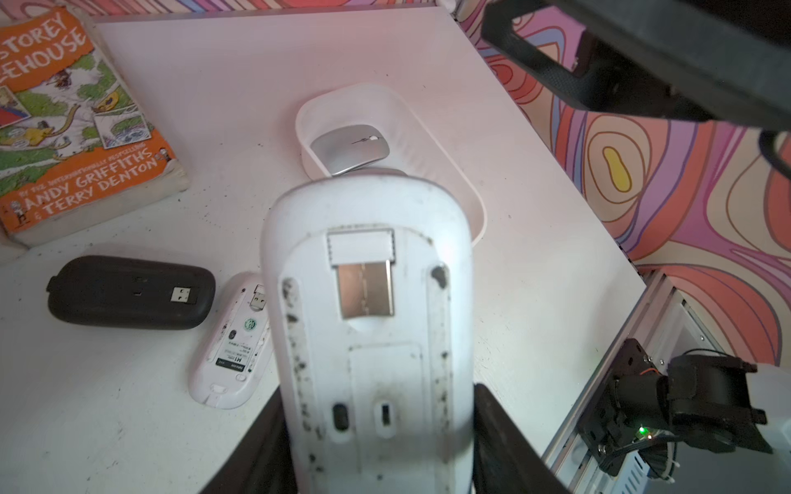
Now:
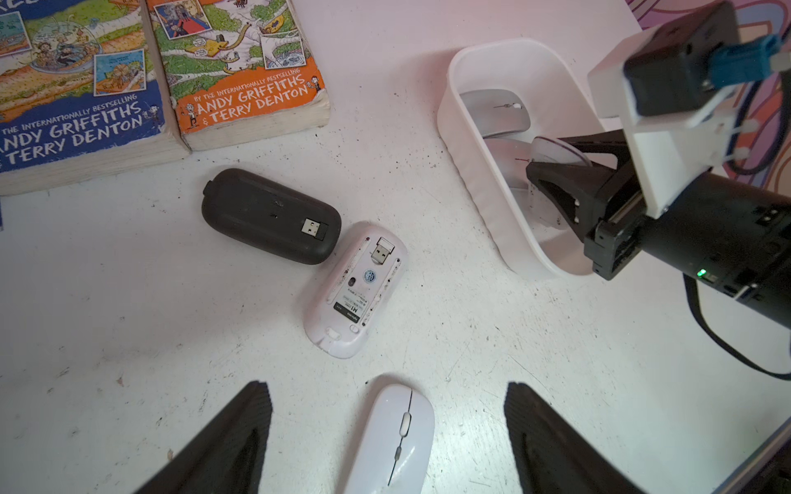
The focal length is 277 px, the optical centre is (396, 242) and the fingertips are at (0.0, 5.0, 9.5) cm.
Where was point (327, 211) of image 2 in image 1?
[197, 274]
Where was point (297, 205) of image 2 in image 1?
[161, 277]
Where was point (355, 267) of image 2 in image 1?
[233, 320]
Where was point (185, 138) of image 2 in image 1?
[14, 237]
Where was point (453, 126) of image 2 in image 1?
[312, 169]
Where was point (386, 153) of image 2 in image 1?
[257, 202]
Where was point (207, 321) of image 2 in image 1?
[76, 418]
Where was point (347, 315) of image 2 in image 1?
[232, 367]
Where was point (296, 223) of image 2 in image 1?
[163, 294]
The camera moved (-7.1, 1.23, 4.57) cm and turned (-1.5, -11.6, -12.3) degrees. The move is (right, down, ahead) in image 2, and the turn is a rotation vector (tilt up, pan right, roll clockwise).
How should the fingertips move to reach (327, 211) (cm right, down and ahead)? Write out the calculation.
Match in image 1: (197, 274)
Lens distortion: small
With the camera's turn undone = (197, 274) rotated by (1.5, 11.6, 12.3) degrees = (271, 231)
Parallax in x = 271 − 327 = -56 px
Pixels from centre = 271 − 396 = -125 px
Depth = (focal length × move right − pixels from centre × move ahead) ÷ parallax = (277 × (-7.1) − (-125) × 4.57) ÷ (-56) = (-1966.7 − (-571.25)) ÷ (-56) = -1395.45 ÷ (-56) = 24.9 cm
Right of the camera ≈ -6.2 cm
Down from the camera ≈ -2.6 cm
From the fingertips = (right, down, depth) − fingertips = (-6.2, -2.6, 24.9) − (0.0, 5.0, 9.5) = (-6.2, -7.6, 15.4) cm
Between the fingers? no
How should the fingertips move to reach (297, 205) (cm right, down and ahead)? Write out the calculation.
Match in image 1: (161, 277)
Lens distortion: small
With the camera's turn undone = (161, 277) rotated by (1.5, 11.6, 12.3) degrees = (243, 227)
Parallax in x = 243 − 297 = -54 px
Pixels from centre = 243 − 396 = -153 px
Depth = (focal length × move right − pixels from centre × move ahead) ÷ parallax = (277 × (-7.1) − (-153) × 4.57) ÷ (-54) = (-1966.7 − (-699.21)) ÷ (-54) = -1267.49 ÷ (-54) = 23.5 cm
Right of the camera ≈ -8.4 cm
Down from the camera ≈ -2.9 cm
From the fingertips = (right, down, depth) − fingertips = (-8.4, -2.9, 23.5) − (0.0, 5.0, 9.5) = (-8.4, -7.9, 14.0) cm
Between the fingers? no
